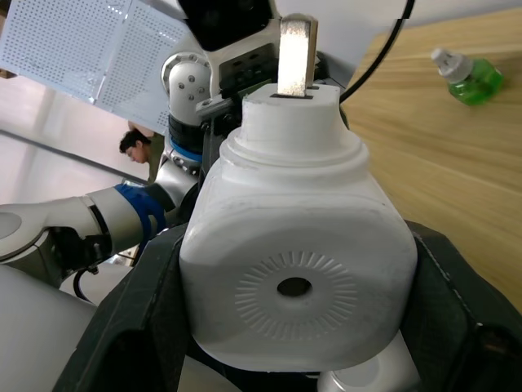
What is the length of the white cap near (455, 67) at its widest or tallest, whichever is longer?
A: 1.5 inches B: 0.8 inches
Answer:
A
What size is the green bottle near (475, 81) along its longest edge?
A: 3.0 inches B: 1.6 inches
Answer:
A
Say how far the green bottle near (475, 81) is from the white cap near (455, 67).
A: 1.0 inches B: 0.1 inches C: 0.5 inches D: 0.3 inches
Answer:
A
